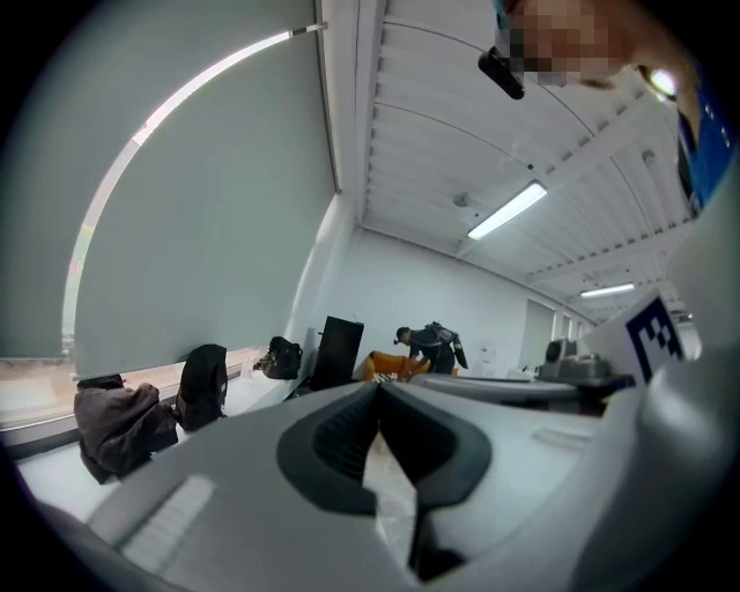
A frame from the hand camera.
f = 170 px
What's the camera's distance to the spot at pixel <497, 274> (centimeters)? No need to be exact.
around 336 cm
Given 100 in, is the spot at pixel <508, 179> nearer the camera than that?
yes
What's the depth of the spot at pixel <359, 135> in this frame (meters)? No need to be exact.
around 1.32 m
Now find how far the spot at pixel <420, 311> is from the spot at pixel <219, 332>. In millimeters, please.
around 2802 mm
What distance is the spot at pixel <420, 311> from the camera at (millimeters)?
around 3025 mm
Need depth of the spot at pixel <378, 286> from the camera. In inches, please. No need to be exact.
around 119 in
